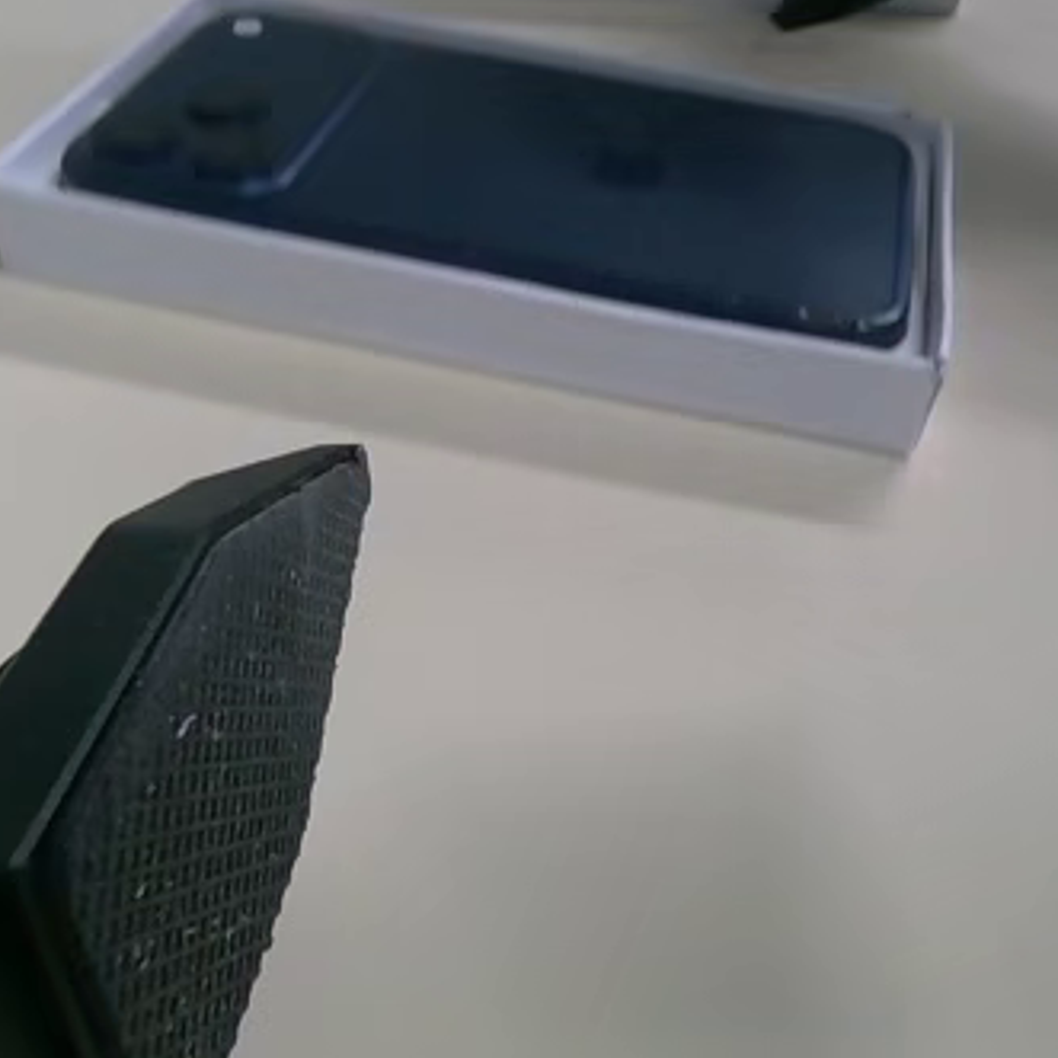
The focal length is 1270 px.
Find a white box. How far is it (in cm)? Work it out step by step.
Pixel: (461, 289)
Endpoints: (51, 113), (950, 296)
Size in pixels = √((950 - 51)² + (296 - 113)²) = 917 px
Physical size ≈ 16.9 cm
Depth = focal length × physical size / size in pixels = 1270 × 16.9 / 917 = 23.4 cm
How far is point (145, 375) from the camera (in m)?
0.221
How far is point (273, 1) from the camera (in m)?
0.279
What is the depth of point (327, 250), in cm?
21.3
